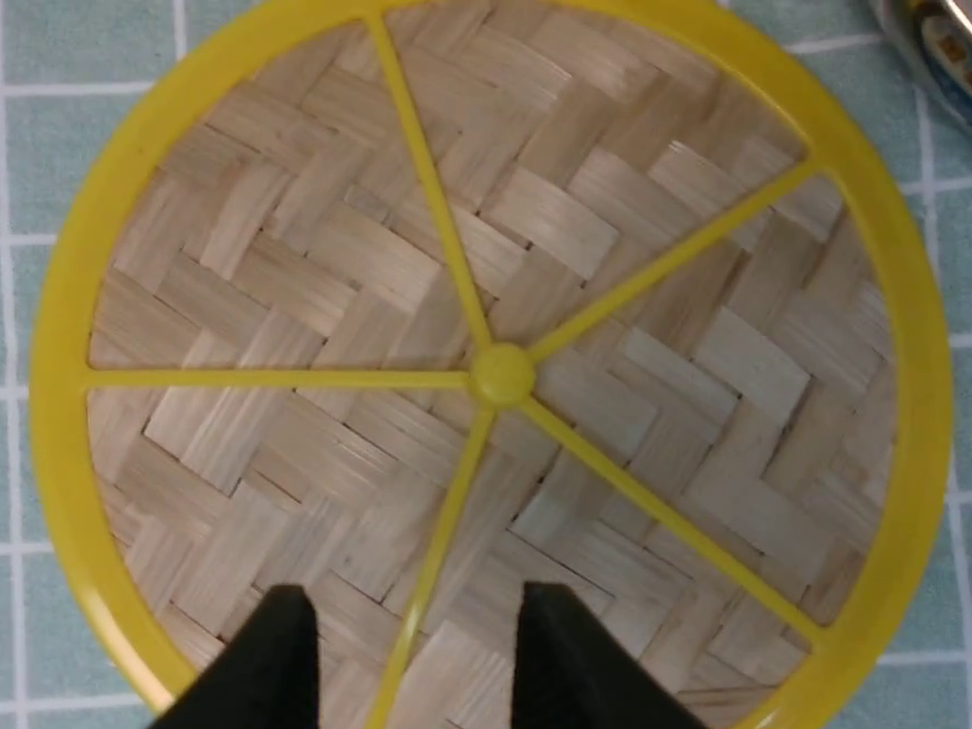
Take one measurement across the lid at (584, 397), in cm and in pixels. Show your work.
Physical span ≈ 21.2 cm
Endpoints: (32, 397), (947, 397)
Apparent span = 947 - 32 = 915 px
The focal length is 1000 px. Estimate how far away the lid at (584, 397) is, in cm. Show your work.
Distance from the camera = focal length * physical span / apparent span = 1000 * 21.2 / 915 = 23.2 cm
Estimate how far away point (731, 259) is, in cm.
22.7
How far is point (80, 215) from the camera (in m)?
0.236
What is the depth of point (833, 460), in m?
0.227
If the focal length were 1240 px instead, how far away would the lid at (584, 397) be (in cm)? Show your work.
Distance from the camera = focal length * physical span / apparent span = 1240 * 21.2 / 915 = 28.7 cm
